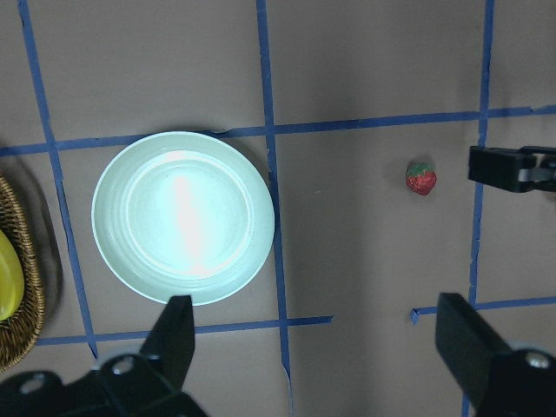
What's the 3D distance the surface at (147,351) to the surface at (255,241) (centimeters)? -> 35 centimeters
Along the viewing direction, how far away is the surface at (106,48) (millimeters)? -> 418 millimeters
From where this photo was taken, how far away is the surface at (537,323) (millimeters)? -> 523 millimeters
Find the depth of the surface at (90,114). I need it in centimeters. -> 43 centimeters
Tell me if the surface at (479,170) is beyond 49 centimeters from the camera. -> no
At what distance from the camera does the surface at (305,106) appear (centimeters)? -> 44 centimeters
